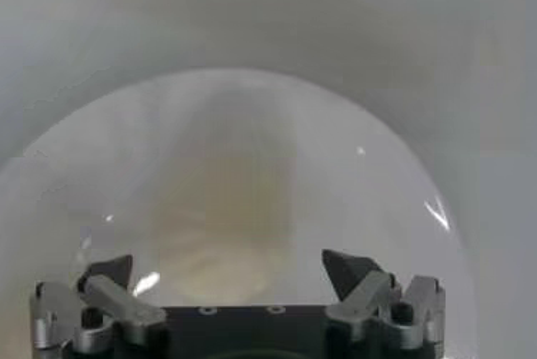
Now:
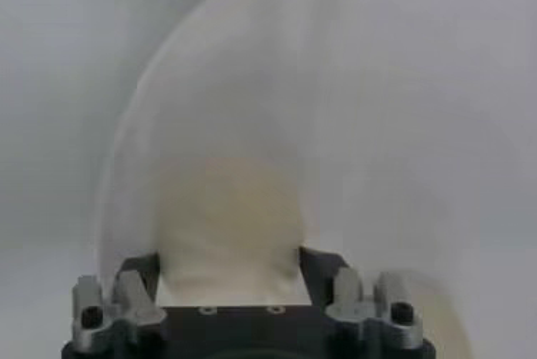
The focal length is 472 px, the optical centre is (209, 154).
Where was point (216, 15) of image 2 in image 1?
[64, 140]
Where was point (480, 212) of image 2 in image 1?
hidden
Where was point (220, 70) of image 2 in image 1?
[69, 191]
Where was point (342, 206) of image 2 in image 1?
hidden
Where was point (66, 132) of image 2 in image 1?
out of view
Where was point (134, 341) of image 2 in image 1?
on the gripper
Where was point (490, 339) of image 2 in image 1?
out of view
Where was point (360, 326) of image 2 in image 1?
on the gripper
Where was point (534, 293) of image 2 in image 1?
out of view
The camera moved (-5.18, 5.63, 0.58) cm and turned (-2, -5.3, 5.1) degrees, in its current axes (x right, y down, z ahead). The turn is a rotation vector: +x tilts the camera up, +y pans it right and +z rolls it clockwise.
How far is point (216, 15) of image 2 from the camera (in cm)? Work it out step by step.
Match in image 1: (64, 140)
Lens distortion: small
With the camera's turn undone = (64, 140) rotated by (2, 5.3, -5.1) degrees = (109, 135)
Shift in y = 135 - 15 = 120 px
Pixels from centre = 135 - 154 = -19 px
Depth = (focal length · move down - pixels from centre · move ahead) / shift = (472 · 5.63 - (-19) · 0.58) / 120 = (2657.36 - (-11.02)) / 120 = 2668.38 / 120 = 22.2 cm
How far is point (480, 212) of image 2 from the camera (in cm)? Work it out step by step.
Match in image 1: hidden, so can't triangulate
Estimated depth ≈ 27.2 cm
